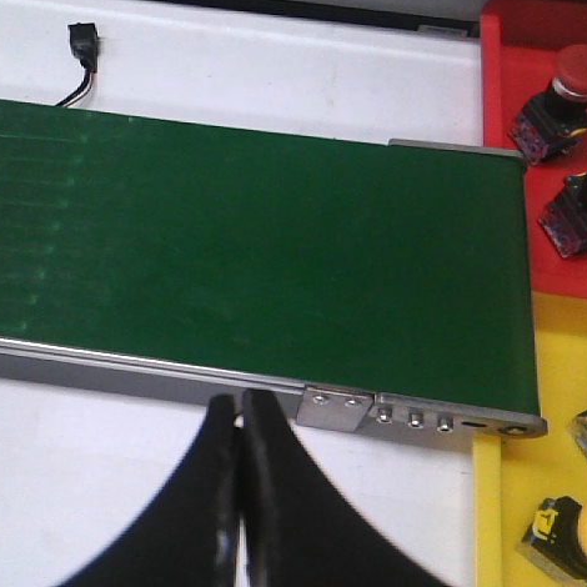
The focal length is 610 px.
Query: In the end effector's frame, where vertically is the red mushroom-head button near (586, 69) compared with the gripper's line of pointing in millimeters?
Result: 55 mm up
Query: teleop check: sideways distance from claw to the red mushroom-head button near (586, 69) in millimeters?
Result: 202 mm right
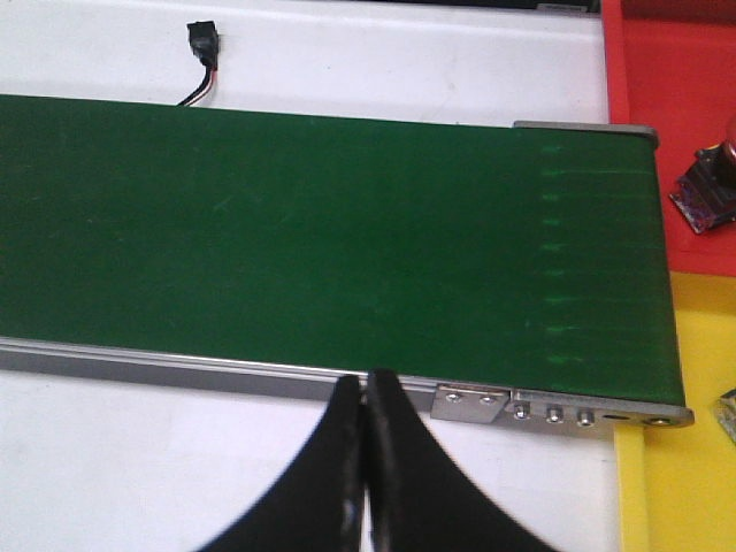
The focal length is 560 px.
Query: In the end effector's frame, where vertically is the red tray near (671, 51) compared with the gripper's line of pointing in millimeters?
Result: 69 mm up
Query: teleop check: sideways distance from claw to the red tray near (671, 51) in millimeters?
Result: 224 mm right
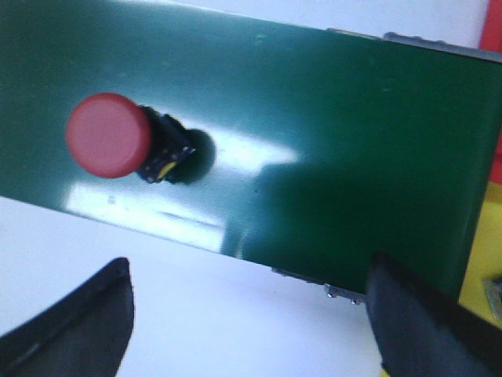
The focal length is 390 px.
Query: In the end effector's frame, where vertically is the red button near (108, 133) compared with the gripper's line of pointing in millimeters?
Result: 28 mm up
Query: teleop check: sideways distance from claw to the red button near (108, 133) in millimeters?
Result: 68 mm left
